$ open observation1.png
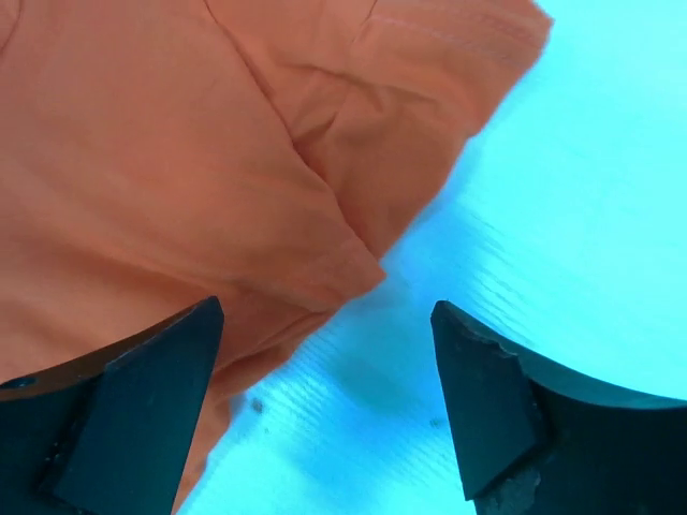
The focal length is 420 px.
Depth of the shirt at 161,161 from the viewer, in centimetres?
About 16.9 centimetres from the camera.
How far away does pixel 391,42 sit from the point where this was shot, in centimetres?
Roughly 15.4 centimetres.
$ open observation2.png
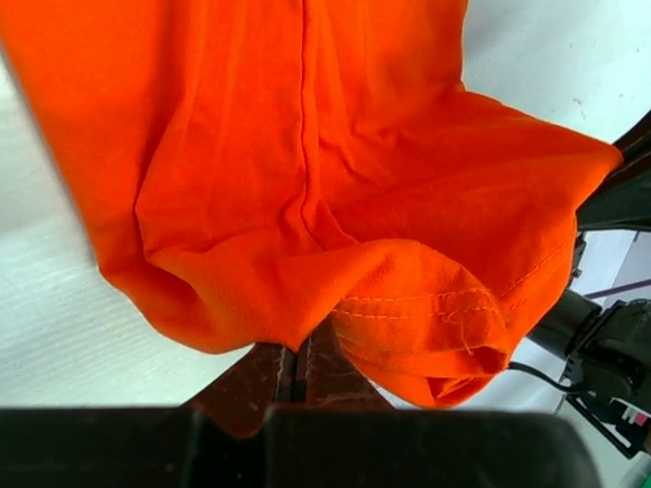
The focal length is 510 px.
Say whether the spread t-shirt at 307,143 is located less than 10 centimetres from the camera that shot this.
no
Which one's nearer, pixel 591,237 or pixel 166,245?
Pixel 166,245 is nearer.
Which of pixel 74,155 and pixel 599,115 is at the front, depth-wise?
Pixel 74,155 sits closer.
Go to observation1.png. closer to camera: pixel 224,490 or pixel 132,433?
Pixel 132,433 is closer to the camera.
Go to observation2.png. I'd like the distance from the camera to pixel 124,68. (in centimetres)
16.0 centimetres from the camera.
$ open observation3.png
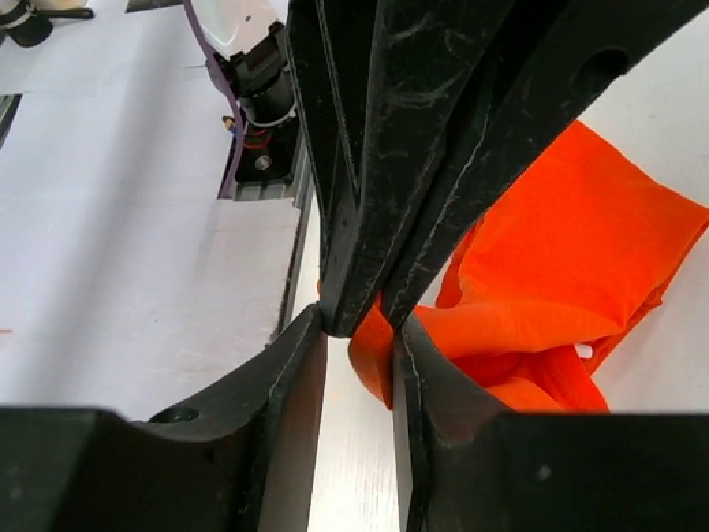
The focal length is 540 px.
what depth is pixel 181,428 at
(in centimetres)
6.7 centimetres.
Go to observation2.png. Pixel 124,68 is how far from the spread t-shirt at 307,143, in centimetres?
Roughly 7.9 centimetres.
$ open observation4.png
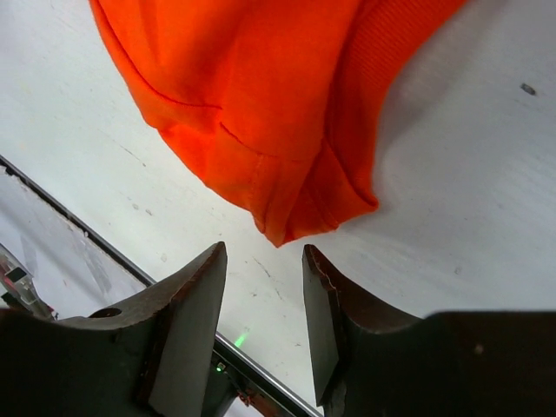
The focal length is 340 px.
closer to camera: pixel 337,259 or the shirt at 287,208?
the shirt at 287,208
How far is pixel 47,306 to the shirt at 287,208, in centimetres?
95.0 centimetres or so.
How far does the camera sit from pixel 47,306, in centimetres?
84.8 centimetres from the camera.
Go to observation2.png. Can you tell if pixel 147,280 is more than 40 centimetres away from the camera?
no
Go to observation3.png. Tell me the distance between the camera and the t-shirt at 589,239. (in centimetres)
Approximately 42.1 centimetres.
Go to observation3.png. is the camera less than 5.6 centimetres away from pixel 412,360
no
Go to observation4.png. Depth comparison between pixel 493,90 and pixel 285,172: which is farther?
Pixel 285,172, it's more distant.
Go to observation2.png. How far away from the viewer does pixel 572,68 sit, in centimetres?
Pixel 572,68 sits about 36.4 centimetres away.
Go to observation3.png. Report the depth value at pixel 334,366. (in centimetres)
Close to 48.5 centimetres.
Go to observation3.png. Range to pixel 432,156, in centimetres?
Roughly 9.4 centimetres from the viewpoint.
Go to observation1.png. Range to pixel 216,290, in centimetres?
Estimated at 16.7 centimetres.
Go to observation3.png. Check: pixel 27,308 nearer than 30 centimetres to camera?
no
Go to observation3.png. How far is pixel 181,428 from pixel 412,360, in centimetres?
Looks like 5.1 centimetres.
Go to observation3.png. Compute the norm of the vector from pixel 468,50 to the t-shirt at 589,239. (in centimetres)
The distance is about 38.4 centimetres.
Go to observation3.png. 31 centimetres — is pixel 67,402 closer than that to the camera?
no
